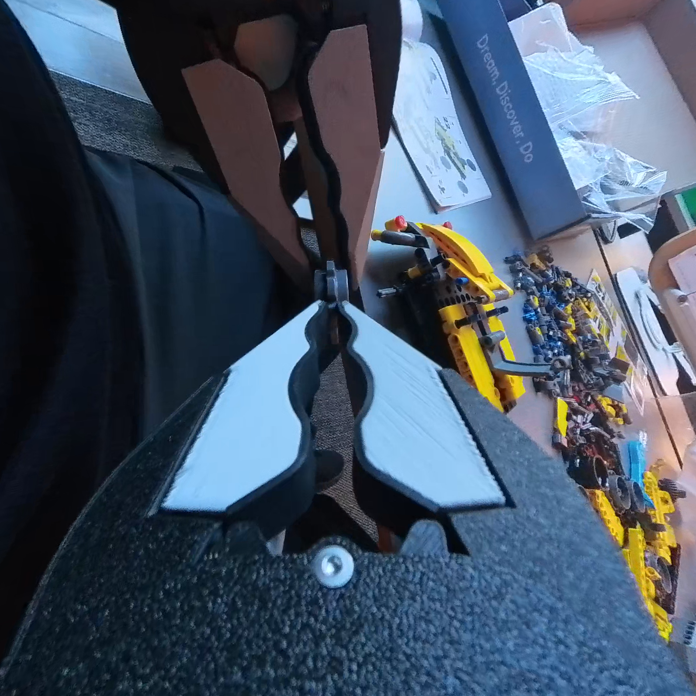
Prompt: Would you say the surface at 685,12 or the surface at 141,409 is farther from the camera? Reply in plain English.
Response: Of the surface at 685,12 and the surface at 141,409, the one sitting further away is the surface at 685,12.

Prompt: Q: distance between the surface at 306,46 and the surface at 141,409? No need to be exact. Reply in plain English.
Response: The segment joining the surface at 306,46 and the surface at 141,409 has a length of 8 in.

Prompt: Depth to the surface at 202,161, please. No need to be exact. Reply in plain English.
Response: Relative to the camera, the surface at 202,161 sits at a depth of 5 in.

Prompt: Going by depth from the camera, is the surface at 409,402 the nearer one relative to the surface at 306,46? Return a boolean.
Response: true

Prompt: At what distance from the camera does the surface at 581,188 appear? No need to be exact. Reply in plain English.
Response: The camera sees the surface at 581,188 at a depth of 18 in.

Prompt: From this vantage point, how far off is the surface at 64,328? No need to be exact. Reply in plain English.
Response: The surface at 64,328 appears at a camera distance of 5 in.

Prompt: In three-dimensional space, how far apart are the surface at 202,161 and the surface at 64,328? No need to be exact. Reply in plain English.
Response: Straight-line distance, the surface at 202,161 to the surface at 64,328: 3 in.

